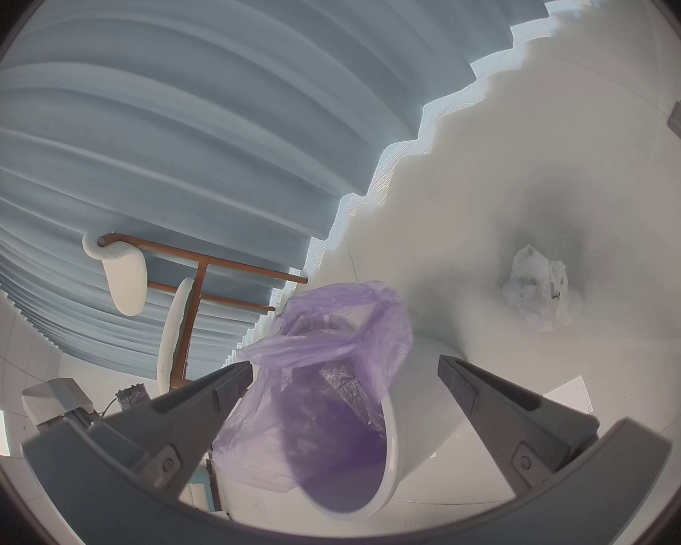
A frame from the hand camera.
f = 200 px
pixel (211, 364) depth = 1.706 m
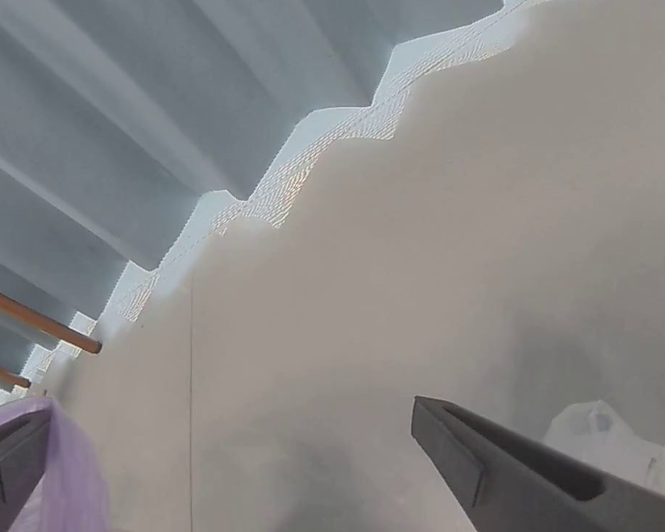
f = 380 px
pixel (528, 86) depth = 0.404 m
